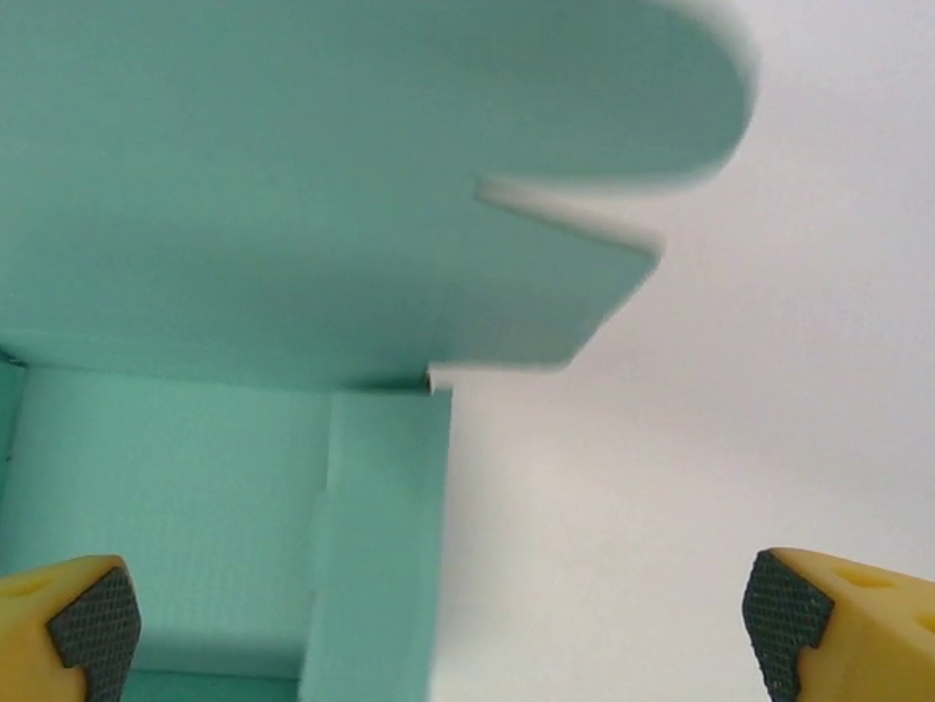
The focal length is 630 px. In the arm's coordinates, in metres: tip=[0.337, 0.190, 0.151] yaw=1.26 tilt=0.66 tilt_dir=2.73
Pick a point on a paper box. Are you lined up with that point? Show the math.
Paper box: at (253, 446)
Where the gripper would land if it went straight down: (413, 521)
Gap right in the image ~ -0.057 m
Gap up in the image ~ 0.026 m
Image right, in the arm's axes = (cos(yaw), sin(yaw)) = (cos(1.26), sin(1.26)) = (0.306, 0.952)
Image up, in the arm's axes = (-sin(yaw), cos(yaw)) = (-0.952, 0.306)
Move = gap right * image right + gap up * image up = -0.057 * (0.306, 0.952) + 0.026 * (-0.952, 0.306) = (-0.042, -0.046) m
Target = tip + move = (0.337, 0.190) + (-0.042, -0.046) = (0.295, 0.144) m
Length of the move = sqrt((-0.042)**2 + (-0.046)**2) = 0.062 m
Lined up (within 0.02 m)? 0.062 >= 0.02, so no
